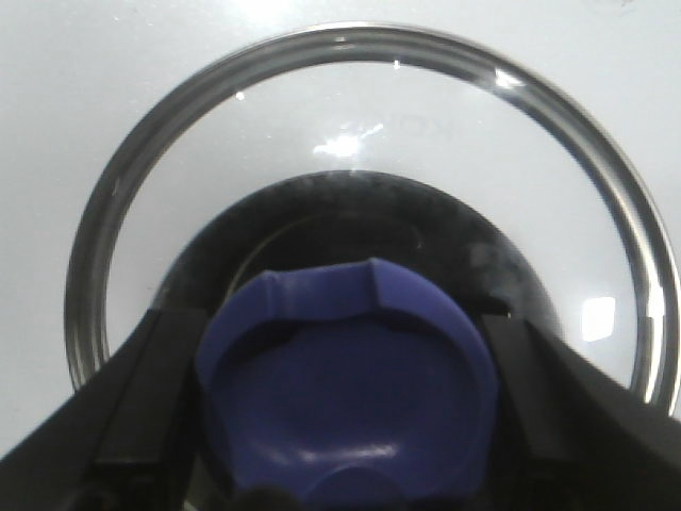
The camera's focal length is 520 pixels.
whether pixel [653, 85] is farther from the viewer than pixel [479, 291]
Return JSON. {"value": true}
What is the depth value of pixel [155, 372]? (in cm) Return JSON. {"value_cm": 8.8}
Does pixel [186, 450] sit beyond the 10 centimetres mark from the camera? Return JSON. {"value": false}
Compute the norm of the vector from pixel [479, 291] to pixel [485, 19]. (in cm) Return JSON. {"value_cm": 17.5}
In this image, which is closer: pixel [116, 38] or pixel [246, 253]? Return JSON. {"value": "pixel [246, 253]"}
Can you estimate how far pixel [116, 38] is from pixel [155, 372]? (in cm) Return JSON. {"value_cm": 26.9}
